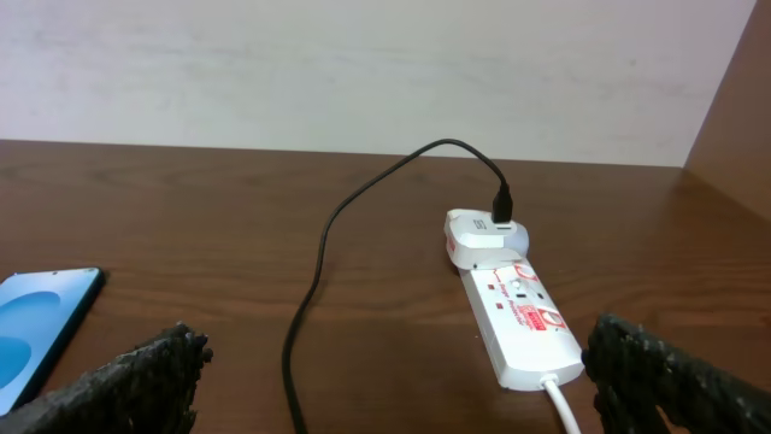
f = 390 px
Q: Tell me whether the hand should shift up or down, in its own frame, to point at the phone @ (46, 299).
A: down
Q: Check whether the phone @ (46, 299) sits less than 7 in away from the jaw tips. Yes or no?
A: no
